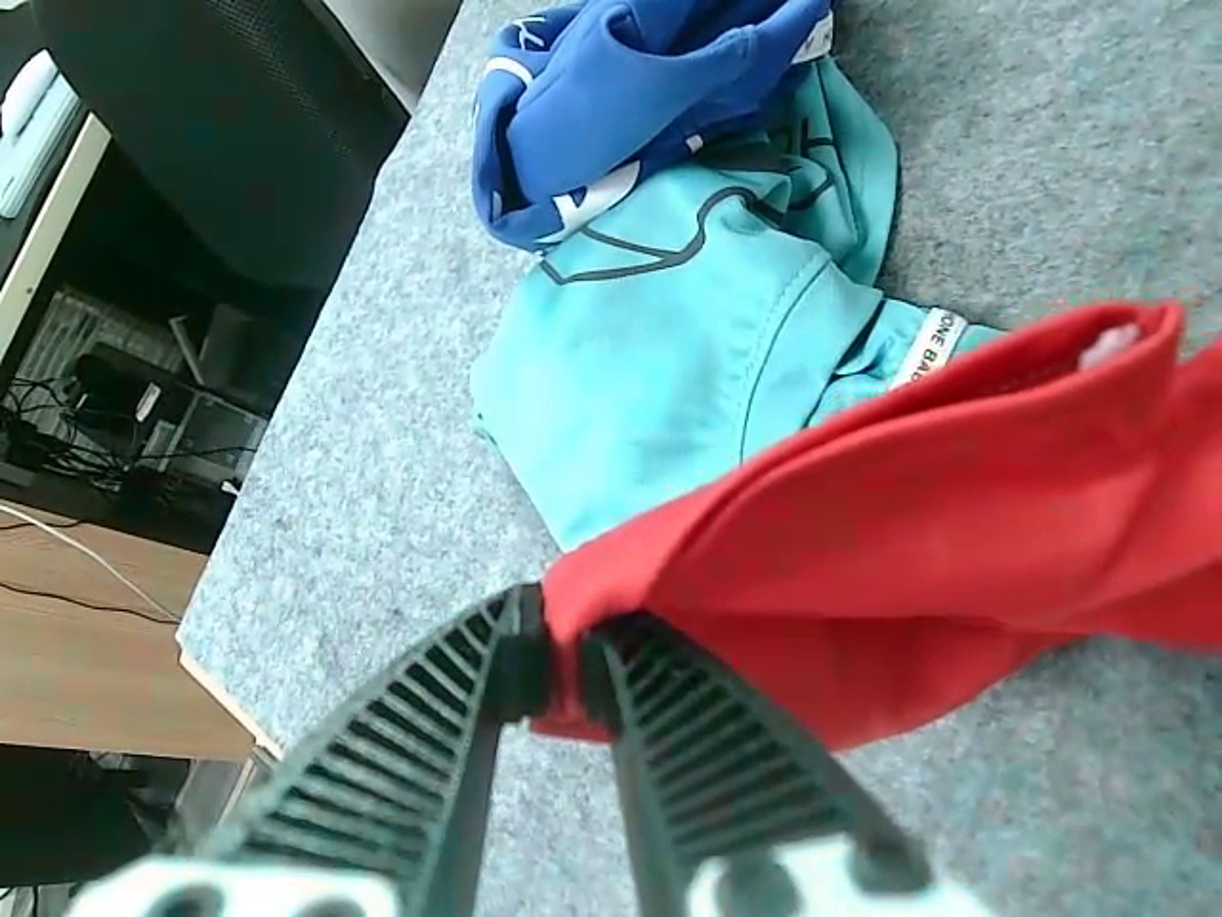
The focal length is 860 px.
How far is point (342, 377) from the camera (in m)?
0.435
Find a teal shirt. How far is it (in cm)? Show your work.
Pixel: (711, 319)
Opposite edges: (480, 428), (895, 205)
Size in pixels = √((895 - 480)² + (428 - 205)²) = 471 px
Physical size ≈ 15.7 cm
Depth = focal length × physical size / size in pixels = 860 × 15.7 / 471 = 28.7 cm
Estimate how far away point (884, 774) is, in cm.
22.4
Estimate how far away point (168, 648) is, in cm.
130.3
